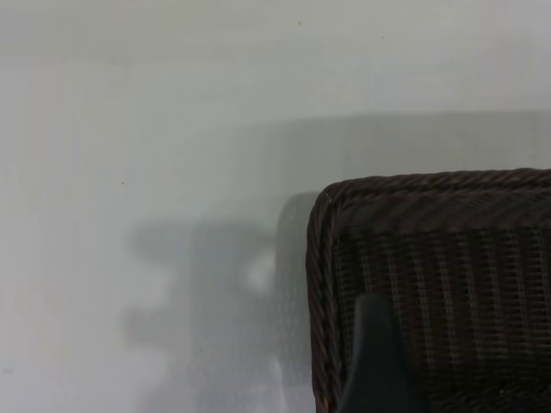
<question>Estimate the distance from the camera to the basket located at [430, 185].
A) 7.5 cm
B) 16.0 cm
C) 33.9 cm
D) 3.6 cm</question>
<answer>C</answer>
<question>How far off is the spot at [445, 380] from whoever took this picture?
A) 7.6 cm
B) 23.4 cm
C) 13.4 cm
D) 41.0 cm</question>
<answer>D</answer>
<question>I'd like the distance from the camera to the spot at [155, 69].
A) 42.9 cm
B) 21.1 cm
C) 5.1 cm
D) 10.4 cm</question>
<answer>A</answer>
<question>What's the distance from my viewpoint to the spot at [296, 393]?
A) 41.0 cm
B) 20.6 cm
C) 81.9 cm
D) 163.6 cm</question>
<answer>A</answer>
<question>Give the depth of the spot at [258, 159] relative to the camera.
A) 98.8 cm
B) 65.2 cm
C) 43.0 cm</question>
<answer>C</answer>
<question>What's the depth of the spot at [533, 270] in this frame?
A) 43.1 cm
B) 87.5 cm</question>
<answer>A</answer>
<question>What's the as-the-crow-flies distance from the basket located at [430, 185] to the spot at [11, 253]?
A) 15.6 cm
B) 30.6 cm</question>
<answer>B</answer>
